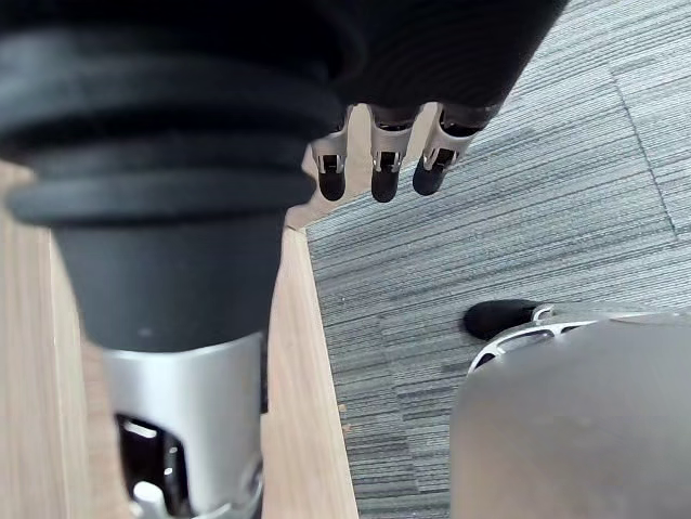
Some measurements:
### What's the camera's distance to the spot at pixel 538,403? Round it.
6 inches

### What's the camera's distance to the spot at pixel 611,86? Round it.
22 inches

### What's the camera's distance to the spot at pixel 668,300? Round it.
19 inches

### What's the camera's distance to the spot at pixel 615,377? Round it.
5 inches

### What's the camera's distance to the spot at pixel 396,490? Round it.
22 inches

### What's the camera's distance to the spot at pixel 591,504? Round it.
4 inches

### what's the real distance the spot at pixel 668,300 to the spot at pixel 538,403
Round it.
21 inches

